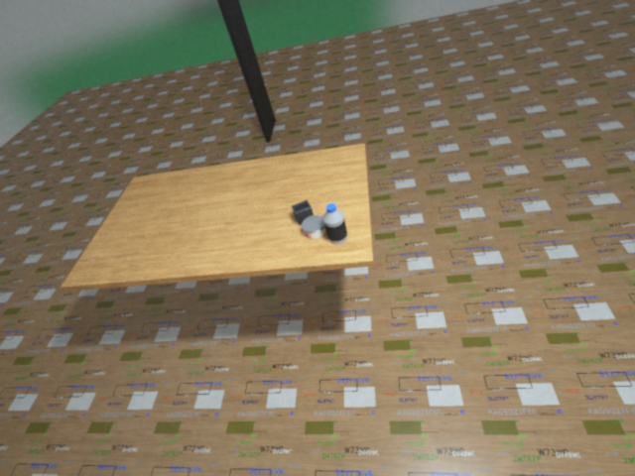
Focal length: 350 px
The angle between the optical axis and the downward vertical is 45 degrees.
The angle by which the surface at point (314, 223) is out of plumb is 90 degrees.
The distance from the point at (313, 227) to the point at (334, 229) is 4.0 in.
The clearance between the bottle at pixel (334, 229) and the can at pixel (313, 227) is 0.5 in.
